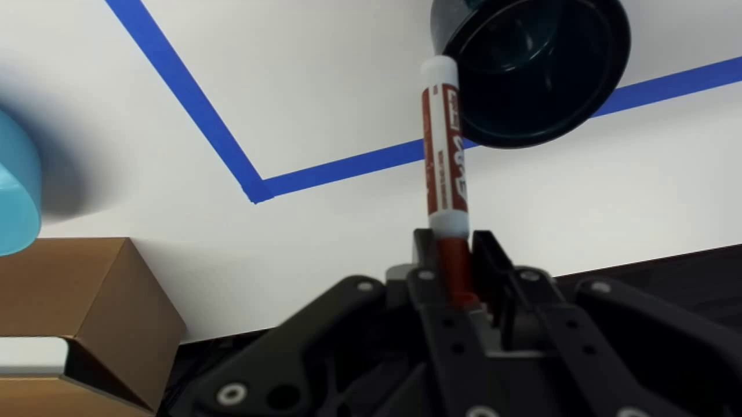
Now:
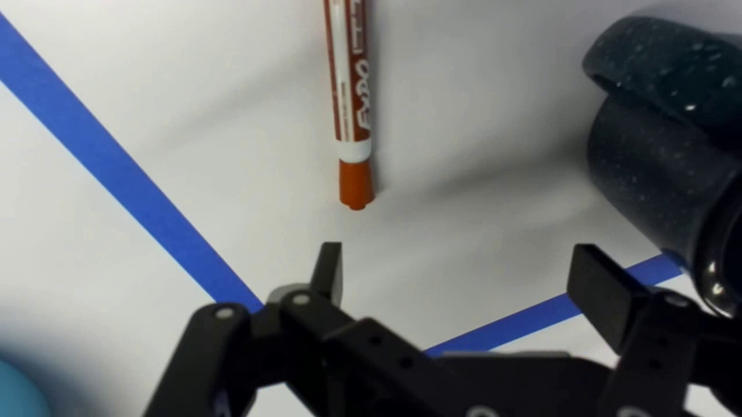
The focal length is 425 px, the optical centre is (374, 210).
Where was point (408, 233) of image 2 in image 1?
[323, 64]
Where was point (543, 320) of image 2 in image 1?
[418, 154]
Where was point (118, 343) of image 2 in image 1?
[95, 114]
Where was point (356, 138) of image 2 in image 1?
out of view
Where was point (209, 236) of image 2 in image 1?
[171, 37]
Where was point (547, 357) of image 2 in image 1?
on the gripper
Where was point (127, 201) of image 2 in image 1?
out of view
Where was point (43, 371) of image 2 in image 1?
[34, 127]
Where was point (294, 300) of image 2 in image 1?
on the gripper
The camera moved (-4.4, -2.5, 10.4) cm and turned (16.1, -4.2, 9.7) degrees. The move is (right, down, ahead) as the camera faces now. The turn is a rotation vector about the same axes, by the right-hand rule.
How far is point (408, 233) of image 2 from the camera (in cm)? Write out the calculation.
In image 1: (323, 64)
Lens distortion: small
With the camera's turn undone = (323, 64) rotated by (-16.1, 4.2, -9.7) degrees = (344, 196)
Disparity in x = 344 - 408 = -64 px
Pixels from centre = 344 - 374 = -30 px
Depth = (focal length * move right - pixels from centre * move ahead) / disparity = (425 * (-4.4) - (-30) * 10.4) / (-64) = (-1870 - (-312)) / (-64) = -1558 / (-64) = 24.3 cm
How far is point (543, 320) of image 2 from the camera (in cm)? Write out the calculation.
In image 1: (418, 154)
Lens distortion: small
With the camera's turn undone = (418, 154) rotated by (-16.1, 4.2, -9.7) degrees = (450, 264)
Disparity in x = 450 - 543 = -93 px
Pixels from centre = 450 - 374 = 76 px
Depth = (focal length * move right - pixels from centre * move ahead) / disparity = (425 * (-4.4) - 76 * 10.4) / (-93) = (-1870 - 790.4) / (-93) = -2660.4 / (-93) = 28.6 cm
